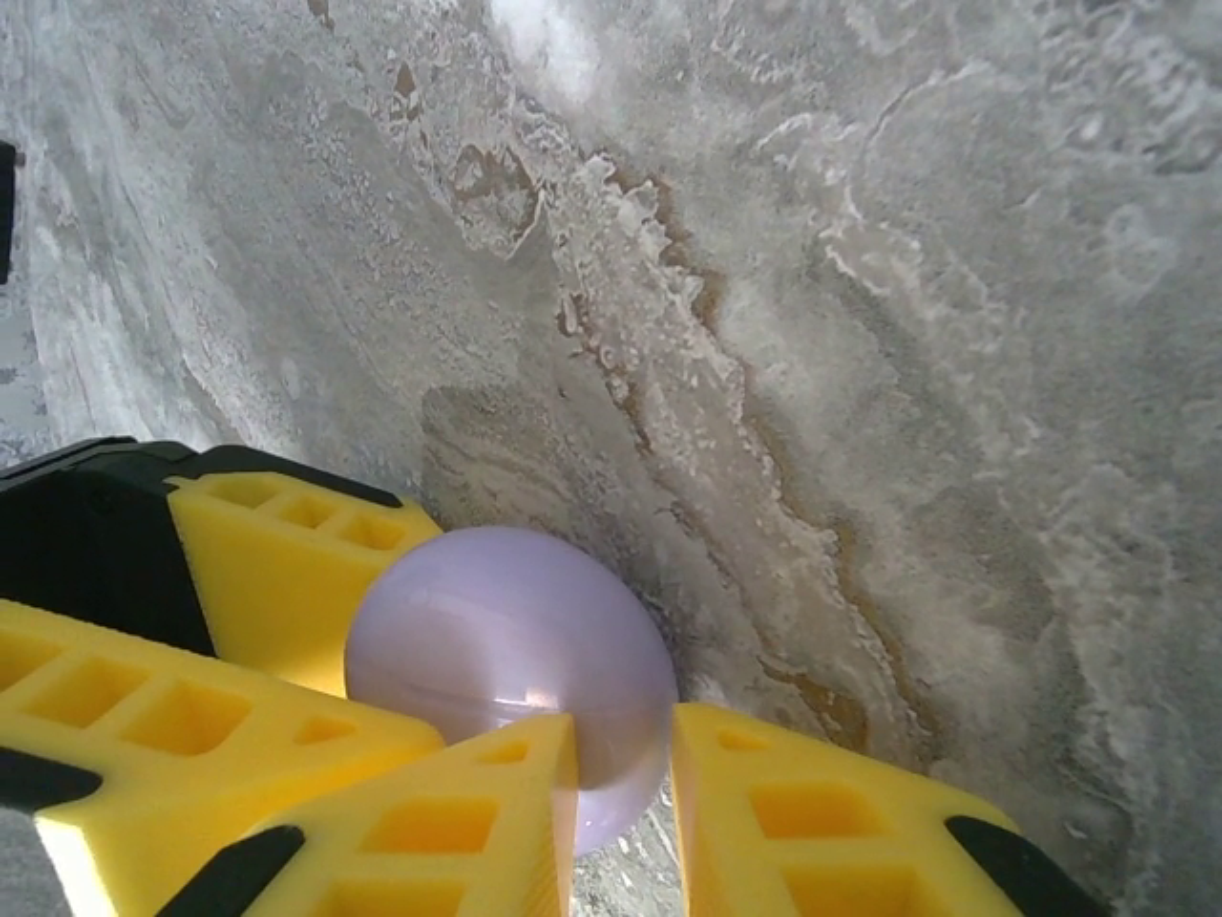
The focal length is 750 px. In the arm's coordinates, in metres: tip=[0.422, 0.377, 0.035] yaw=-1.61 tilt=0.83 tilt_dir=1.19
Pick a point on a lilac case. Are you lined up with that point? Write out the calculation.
Lilac case: pixel (505, 652)
Going straight down, the gripper lands at: (621, 741)
Error right in the picture ≈ -0.011 m
Error up in the picture ≈ 0.012 m
Picture right, in the arm's axes = (cos(yaw), sin(yaw)) = (cos(-1.61), sin(-1.61)) = (-0.039, -0.999)
Picture up, in the arm's axes = (-sin(yaw), cos(yaw)) = (0.999, -0.039)
Move = error right × picture right + error up × picture up = -0.011 × (-0.039, -0.999) + 0.012 × (0.999, -0.039) = (0.012, 0.011) m
Target = tip + move = (0.422, 0.377) + (0.012, 0.011) = (0.434, 0.388) m
Distance to move = √(0.012² + 0.011²) = 0.016 m
Lined up (within 0.02 m)? 0.016 < 0.02, so yes
